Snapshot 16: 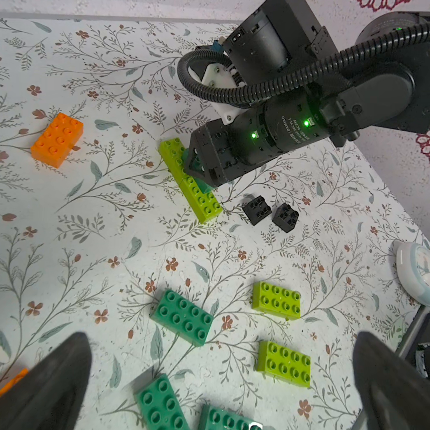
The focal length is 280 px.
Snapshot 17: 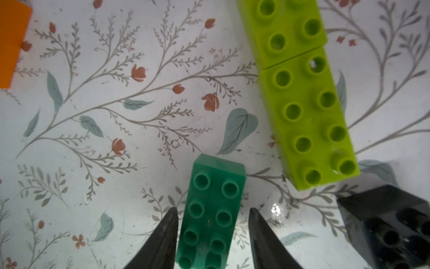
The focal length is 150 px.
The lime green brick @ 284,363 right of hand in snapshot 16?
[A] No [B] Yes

B

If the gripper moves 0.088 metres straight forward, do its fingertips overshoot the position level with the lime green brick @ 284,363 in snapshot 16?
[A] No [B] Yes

A

